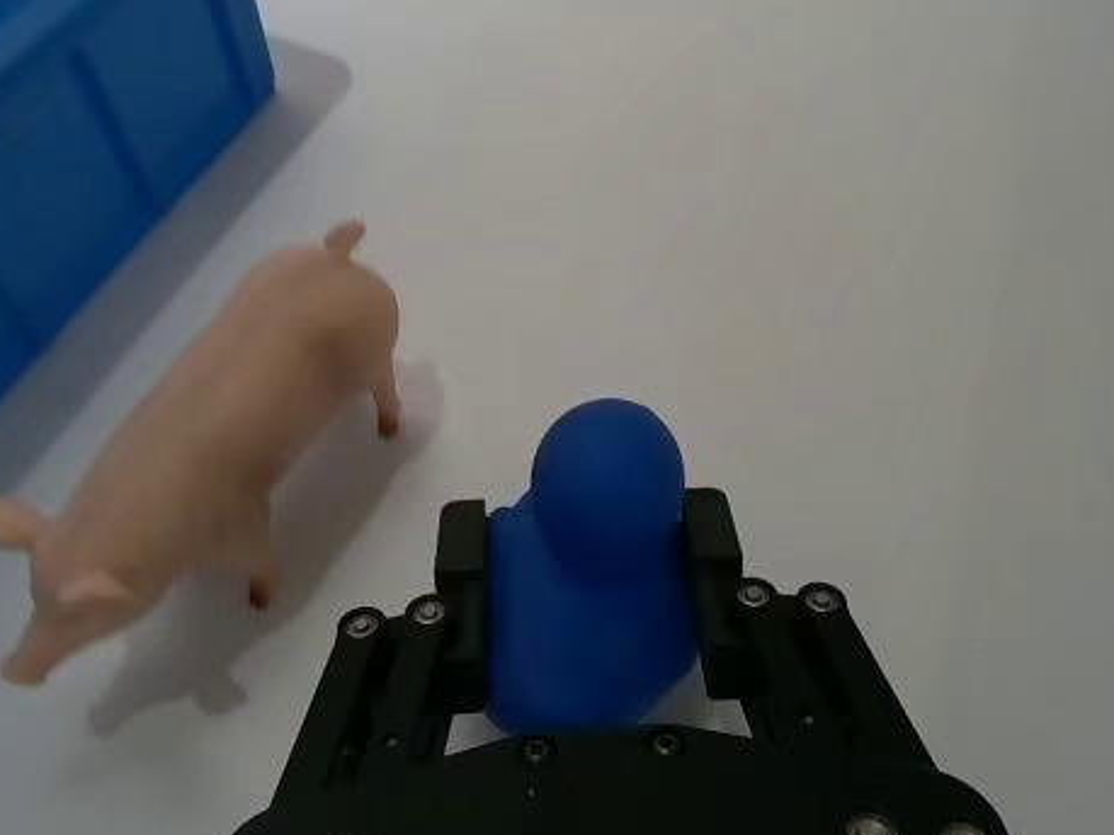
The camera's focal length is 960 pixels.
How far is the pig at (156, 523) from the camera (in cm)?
16.4
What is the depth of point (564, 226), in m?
0.255
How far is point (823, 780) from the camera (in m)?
0.104
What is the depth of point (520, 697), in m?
0.155
